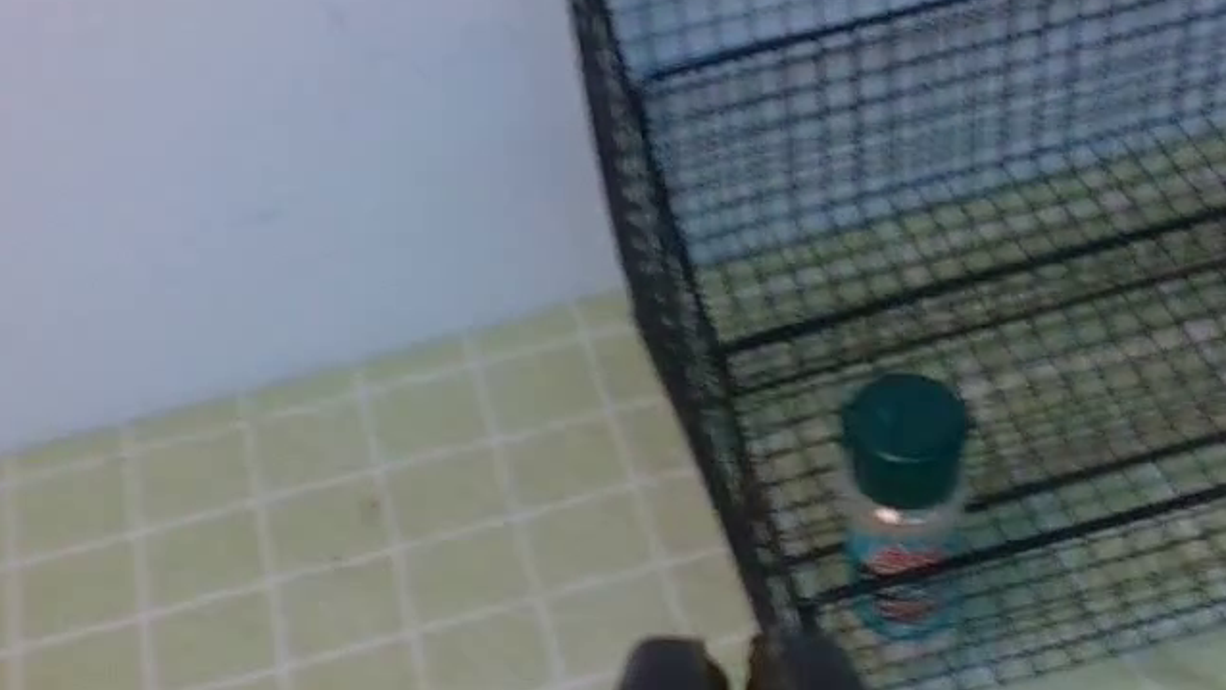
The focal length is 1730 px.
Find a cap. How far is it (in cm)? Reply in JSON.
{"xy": [906, 418], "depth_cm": 50.5}
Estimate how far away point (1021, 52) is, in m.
0.705
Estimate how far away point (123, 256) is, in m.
0.658
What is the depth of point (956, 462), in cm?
50.4
